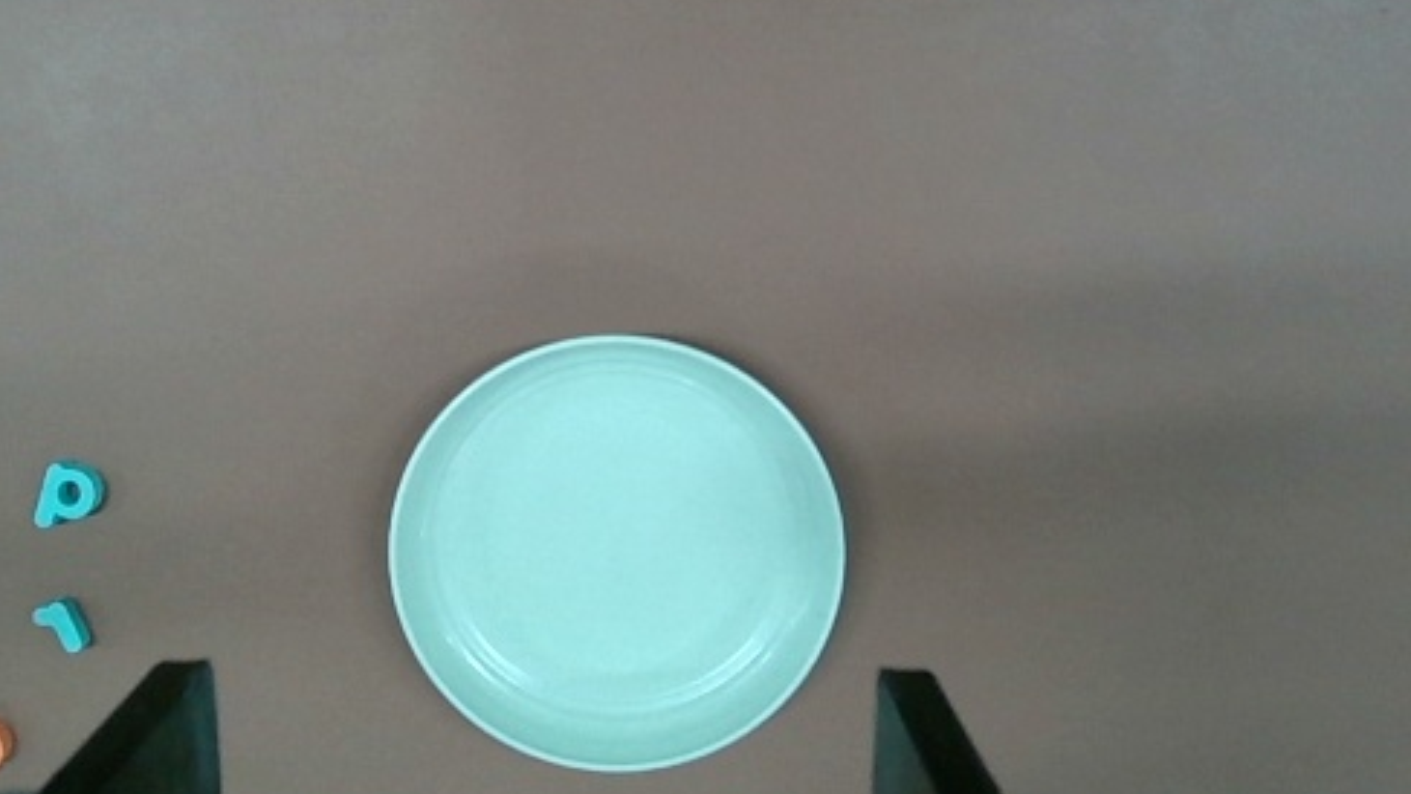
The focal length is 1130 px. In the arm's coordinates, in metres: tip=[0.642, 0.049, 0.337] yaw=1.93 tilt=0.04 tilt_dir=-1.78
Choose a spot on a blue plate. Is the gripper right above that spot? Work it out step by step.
Blue plate: at (618, 514)
Spot straight below the gripper: (623, 352)
Gap right in the picture ≈ -0.004 m
Gap up in the picture ≈ -0.075 m
Picture right, in the arm's axes = (cos(yaw), sin(yaw)) = (cos(1.93), sin(1.93)) = (-0.352, 0.936)
Picture up, in the arm's axes = (-sin(yaw), cos(yaw)) = (-0.936, -0.352)
Move = gap right × picture right + gap up × picture up = -0.004 × (-0.352, 0.936) + (-0.075) × (-0.936, -0.352) = (0.072, 0.023) m
Target = tip + move = (0.642, 0.049) + (0.072, 0.023) = (0.714, 0.072) m
Distance to move = √(0.072² + 0.023²) = 0.076 m
Lined up (within 0.02 m)? 0.076 ≥ 0.02, so no
